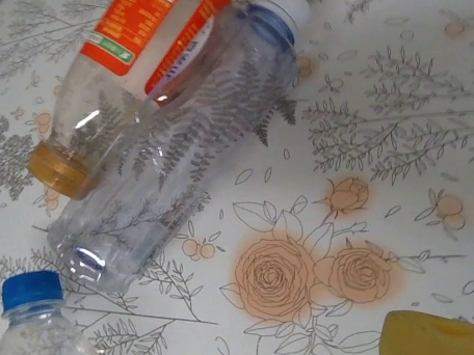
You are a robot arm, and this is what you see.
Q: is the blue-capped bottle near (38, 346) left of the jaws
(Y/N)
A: Y
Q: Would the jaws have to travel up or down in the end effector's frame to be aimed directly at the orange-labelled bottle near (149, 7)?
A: It's up.
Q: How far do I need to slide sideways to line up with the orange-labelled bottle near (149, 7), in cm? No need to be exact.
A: Estimate: 2 cm to the left.
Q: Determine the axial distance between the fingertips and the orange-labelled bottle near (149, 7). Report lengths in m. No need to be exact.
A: The orange-labelled bottle near (149, 7): 0.16 m.
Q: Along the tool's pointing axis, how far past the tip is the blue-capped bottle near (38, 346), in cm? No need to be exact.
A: Roughly 8 cm ahead of the tips.
